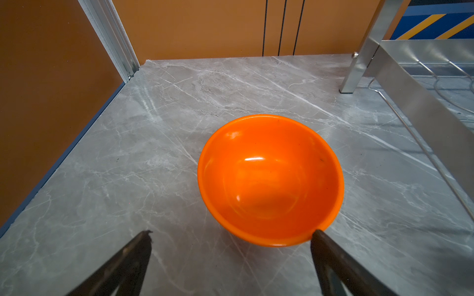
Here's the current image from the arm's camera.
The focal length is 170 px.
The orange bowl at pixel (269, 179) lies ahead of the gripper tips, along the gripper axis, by 6.8 centimetres.
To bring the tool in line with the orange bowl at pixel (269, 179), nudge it right.
